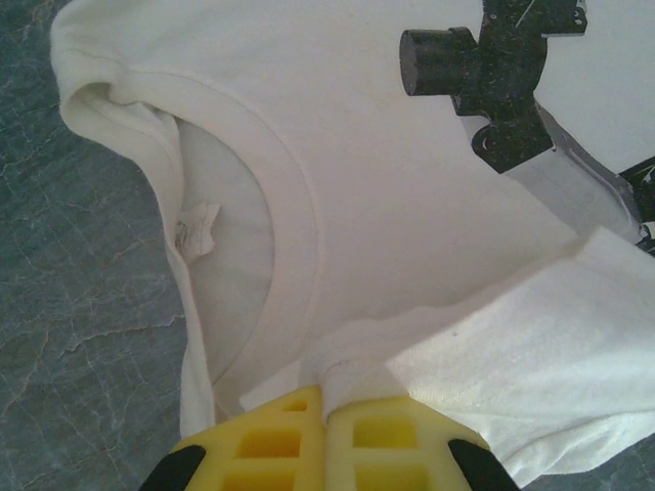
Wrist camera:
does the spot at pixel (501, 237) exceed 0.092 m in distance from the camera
Yes
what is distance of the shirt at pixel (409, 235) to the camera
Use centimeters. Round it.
20
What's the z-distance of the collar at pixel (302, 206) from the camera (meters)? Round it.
0.21
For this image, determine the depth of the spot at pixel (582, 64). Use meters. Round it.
0.21
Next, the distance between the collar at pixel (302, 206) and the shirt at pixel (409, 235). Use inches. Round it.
2
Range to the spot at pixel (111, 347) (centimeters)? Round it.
20
